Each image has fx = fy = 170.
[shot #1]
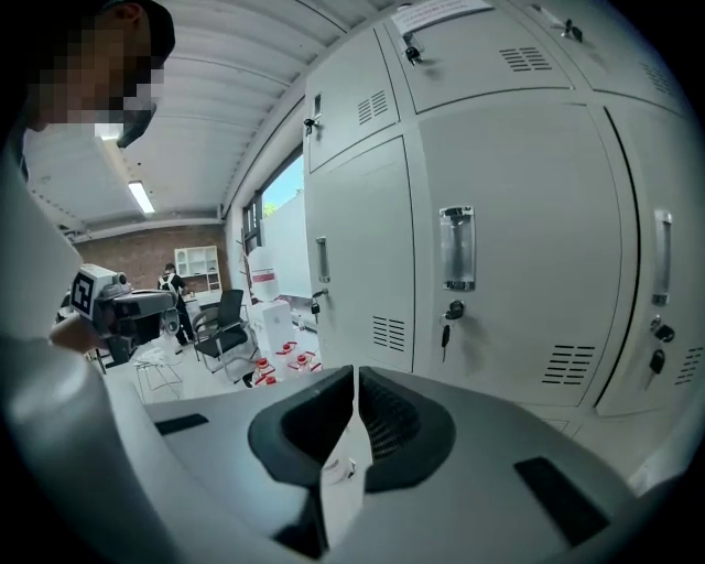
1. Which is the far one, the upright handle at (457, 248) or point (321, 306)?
point (321, 306)
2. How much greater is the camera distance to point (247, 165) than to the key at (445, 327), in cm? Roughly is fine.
about 175 cm
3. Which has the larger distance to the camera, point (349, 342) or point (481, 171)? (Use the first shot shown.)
point (349, 342)
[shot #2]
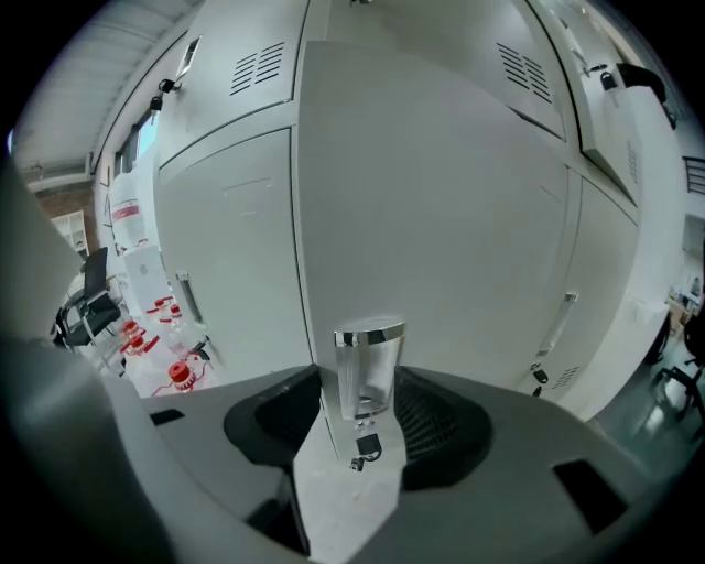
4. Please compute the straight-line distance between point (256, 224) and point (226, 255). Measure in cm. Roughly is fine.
about 7 cm
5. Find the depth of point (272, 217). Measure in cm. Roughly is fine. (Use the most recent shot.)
about 17 cm
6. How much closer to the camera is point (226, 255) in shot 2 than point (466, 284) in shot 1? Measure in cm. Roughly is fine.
3 cm
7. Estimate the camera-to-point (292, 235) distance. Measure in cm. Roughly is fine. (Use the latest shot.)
about 17 cm
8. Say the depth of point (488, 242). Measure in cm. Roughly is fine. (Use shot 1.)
about 19 cm
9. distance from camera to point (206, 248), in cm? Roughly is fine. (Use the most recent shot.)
about 19 cm
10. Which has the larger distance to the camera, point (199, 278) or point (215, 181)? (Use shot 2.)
point (199, 278)
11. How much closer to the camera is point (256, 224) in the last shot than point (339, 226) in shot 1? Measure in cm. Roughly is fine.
21 cm
